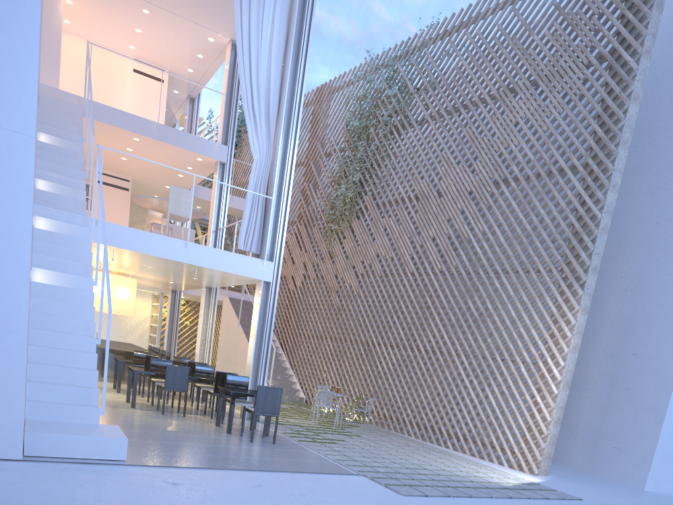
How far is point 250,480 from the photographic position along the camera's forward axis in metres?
2.73

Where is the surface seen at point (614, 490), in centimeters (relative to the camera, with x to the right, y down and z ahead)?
(229, 183, 420)

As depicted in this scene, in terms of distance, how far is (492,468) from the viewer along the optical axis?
4.31m

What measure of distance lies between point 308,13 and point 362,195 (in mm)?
2249

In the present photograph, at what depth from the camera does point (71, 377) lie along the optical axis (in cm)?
317

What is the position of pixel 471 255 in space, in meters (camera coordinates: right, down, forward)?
(1.27, 0.04, 5.59)

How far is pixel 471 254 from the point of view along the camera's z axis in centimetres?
560

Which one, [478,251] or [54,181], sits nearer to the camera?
[54,181]

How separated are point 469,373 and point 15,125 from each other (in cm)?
393

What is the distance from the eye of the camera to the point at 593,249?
183 inches

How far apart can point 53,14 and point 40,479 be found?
5.51 m

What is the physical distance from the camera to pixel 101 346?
6335mm

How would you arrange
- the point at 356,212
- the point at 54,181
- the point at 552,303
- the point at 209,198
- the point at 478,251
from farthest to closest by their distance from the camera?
1. the point at 209,198
2. the point at 356,212
3. the point at 478,251
4. the point at 54,181
5. the point at 552,303

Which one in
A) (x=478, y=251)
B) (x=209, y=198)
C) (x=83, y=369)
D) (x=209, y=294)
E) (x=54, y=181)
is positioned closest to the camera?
(x=83, y=369)

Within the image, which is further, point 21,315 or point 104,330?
point 104,330

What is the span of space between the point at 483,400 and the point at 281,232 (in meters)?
2.32

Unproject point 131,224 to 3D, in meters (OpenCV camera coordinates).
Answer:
(-3.39, -0.41, 10.07)

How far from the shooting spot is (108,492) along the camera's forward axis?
216 centimetres

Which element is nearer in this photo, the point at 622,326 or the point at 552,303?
the point at 552,303

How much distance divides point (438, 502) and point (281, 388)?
4.94 feet

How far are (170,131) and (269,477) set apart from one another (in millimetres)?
4692

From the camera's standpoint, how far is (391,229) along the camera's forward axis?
670cm

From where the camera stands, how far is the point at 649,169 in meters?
5.57
